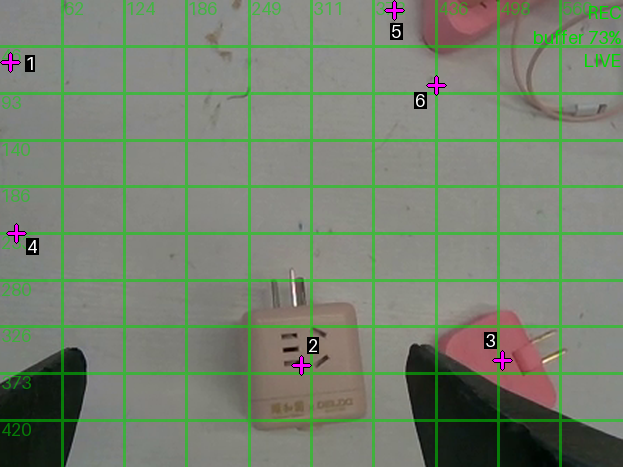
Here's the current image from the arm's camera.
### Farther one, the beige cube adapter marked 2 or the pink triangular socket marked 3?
The pink triangular socket.

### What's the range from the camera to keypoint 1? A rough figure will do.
32 centimetres.

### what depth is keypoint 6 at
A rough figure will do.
37 centimetres.

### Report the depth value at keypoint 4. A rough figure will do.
30 centimetres.

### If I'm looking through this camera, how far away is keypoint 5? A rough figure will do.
38 centimetres.

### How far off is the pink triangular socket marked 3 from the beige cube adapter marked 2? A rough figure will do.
13 centimetres.

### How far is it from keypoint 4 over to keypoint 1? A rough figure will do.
11 centimetres.

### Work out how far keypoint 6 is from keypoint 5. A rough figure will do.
6 centimetres.

